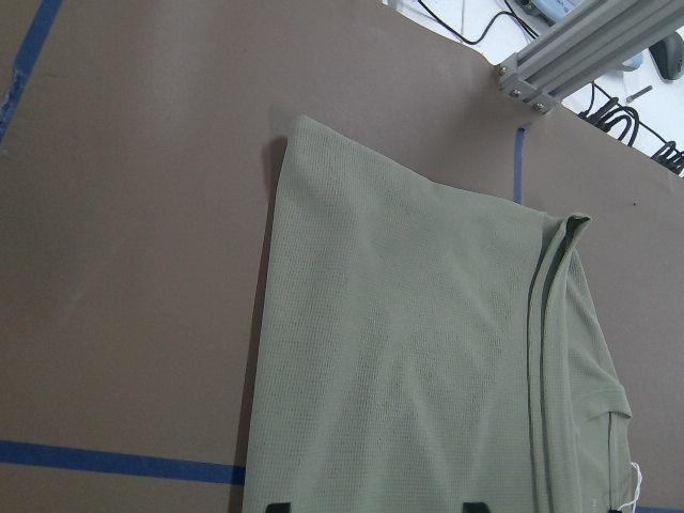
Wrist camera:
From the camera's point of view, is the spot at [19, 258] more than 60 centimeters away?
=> no
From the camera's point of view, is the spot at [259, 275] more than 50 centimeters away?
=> no
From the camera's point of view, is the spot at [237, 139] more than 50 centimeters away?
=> no
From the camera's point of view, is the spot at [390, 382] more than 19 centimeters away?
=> yes
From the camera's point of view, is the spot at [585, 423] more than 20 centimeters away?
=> yes
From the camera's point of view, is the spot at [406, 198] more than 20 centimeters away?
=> yes
